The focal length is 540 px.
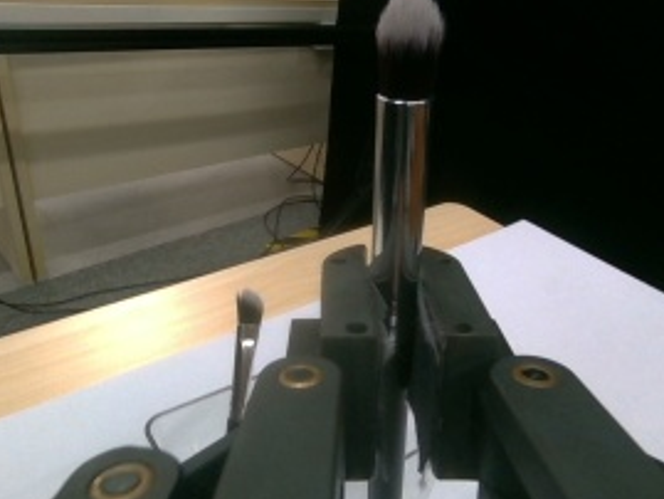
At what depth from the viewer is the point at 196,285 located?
0.482 m

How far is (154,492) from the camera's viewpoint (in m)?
0.054

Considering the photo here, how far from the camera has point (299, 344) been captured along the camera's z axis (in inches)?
3.29

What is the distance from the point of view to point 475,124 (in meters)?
1.299

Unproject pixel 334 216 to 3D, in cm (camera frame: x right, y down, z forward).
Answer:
(0.8, -9.7, 157.9)

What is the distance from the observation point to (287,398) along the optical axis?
0.065 meters

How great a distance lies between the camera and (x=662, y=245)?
3.241 ft

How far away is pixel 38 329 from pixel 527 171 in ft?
3.476

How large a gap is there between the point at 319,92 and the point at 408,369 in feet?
6.009

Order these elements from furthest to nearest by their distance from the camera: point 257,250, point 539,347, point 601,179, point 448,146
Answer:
1. point 257,250
2. point 448,146
3. point 601,179
4. point 539,347

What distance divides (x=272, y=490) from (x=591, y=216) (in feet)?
3.864

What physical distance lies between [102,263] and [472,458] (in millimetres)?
1701

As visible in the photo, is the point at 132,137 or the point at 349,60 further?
the point at 132,137

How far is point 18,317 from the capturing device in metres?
1.379

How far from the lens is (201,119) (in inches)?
61.94

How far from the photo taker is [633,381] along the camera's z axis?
0.417 meters

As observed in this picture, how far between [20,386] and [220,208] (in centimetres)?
162.0

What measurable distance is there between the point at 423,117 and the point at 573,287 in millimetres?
504

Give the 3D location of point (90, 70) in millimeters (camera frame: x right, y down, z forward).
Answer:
(-585, -433, 1301)

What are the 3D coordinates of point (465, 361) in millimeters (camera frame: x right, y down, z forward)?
(19, 16, 76)

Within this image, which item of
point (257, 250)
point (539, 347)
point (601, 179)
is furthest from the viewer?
point (257, 250)

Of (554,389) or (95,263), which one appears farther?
(95,263)

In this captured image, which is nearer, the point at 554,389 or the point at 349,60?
the point at 554,389
